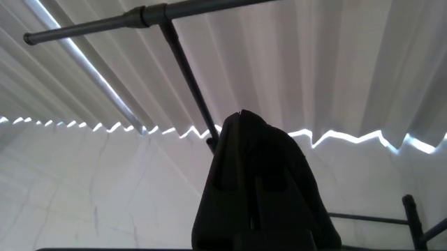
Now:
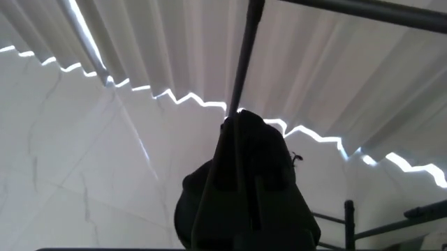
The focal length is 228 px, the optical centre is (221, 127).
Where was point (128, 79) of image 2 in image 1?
[156, 126]
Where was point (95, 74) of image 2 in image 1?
[132, 127]
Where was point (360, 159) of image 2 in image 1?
[412, 148]
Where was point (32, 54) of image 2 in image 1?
[85, 124]
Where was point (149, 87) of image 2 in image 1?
[174, 129]
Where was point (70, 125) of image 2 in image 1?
[118, 174]
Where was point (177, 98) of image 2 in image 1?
[201, 133]
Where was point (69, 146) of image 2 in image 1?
[119, 193]
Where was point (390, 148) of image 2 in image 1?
[445, 126]
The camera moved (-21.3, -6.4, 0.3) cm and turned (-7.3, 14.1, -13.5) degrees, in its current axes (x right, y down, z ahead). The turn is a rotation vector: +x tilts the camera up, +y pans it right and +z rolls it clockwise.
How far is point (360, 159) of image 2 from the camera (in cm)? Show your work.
In image 1: (412, 148)
Lens distortion: small
Without the rotation = (412, 148) rotated by (7.3, -14.1, 13.5) degrees = (325, 149)
Shift in x = 325 - 360 = -35 px
Pixels from centre = 325 - 221 = 104 px
Depth = (focal length * move right - pixels from centre * move ahead) / shift = (228 * (-21.3) - 104 * 0.3) / (-35) = (-4856.4 - 31.2) / (-35) = -4887.6 / (-35) = 139.6 cm
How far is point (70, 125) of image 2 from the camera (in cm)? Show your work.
In image 1: (118, 174)
Lens distortion: small
Without the rotation = (118, 174) rotated by (7.3, -14.1, 13.5) degrees = (36, 113)
Shift in x = 36 - 70 = -34 px
Pixels from centre = 36 - 221 = -185 px
Depth = (focal length * move right - pixels from centre * move ahead) / shift = (228 * (-21.3) - (-185) * 0.3) / (-34) = (-4856.4 - (-55.5)) / (-34) = -4800.9 / (-34) = 141.2 cm
